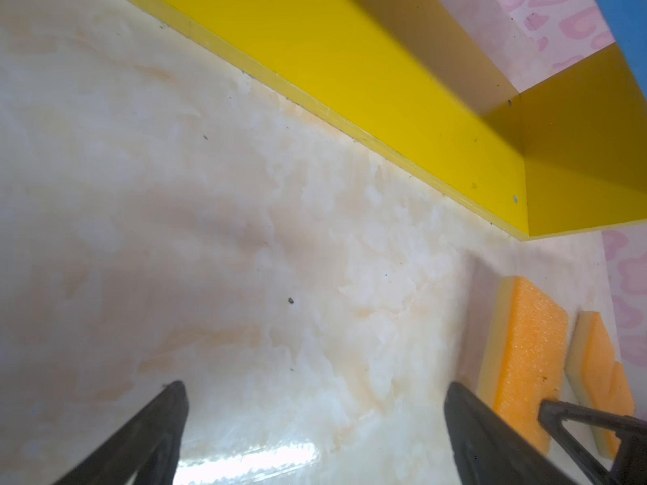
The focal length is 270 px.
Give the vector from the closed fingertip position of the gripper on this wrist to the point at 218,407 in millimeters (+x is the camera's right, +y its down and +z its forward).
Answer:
(-48, 26, 40)

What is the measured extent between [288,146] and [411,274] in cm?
13.6

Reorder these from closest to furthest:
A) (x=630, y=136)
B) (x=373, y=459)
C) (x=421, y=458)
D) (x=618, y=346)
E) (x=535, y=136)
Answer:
(x=373, y=459) → (x=421, y=458) → (x=630, y=136) → (x=535, y=136) → (x=618, y=346)

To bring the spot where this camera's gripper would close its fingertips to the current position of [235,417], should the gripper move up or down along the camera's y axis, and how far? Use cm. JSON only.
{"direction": "down", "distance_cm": 3.3}

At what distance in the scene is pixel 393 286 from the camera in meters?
0.21

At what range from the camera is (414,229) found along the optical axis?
0.24m

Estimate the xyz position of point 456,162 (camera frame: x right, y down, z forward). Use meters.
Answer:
(0.129, -0.074, 0.270)

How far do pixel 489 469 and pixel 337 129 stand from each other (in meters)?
0.19

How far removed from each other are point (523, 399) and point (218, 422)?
22.4cm

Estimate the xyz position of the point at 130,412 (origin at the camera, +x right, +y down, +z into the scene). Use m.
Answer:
(-0.084, 0.069, 0.114)

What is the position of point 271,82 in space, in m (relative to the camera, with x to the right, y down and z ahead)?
(-0.034, -0.097, 0.174)

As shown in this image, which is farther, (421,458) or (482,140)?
(482,140)

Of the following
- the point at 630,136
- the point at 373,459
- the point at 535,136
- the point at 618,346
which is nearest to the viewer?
the point at 373,459

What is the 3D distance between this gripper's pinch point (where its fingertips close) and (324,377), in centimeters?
8.0

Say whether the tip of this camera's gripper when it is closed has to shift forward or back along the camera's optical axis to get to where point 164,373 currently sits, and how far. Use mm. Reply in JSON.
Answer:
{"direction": "forward", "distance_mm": 29}

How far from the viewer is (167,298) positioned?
0.421ft

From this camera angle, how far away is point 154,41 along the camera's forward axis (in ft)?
0.47

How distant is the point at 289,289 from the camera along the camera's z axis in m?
0.17

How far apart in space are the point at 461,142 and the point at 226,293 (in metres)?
0.27

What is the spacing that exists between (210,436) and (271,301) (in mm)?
67

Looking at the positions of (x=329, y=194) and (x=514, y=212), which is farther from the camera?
(x=514, y=212)

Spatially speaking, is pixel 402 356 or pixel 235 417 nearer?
pixel 235 417

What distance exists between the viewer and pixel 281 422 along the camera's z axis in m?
0.15

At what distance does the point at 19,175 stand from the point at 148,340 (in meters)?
0.08

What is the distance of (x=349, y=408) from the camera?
0.18m

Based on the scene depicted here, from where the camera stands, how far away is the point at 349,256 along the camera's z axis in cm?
19.4

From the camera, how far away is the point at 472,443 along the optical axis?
80mm
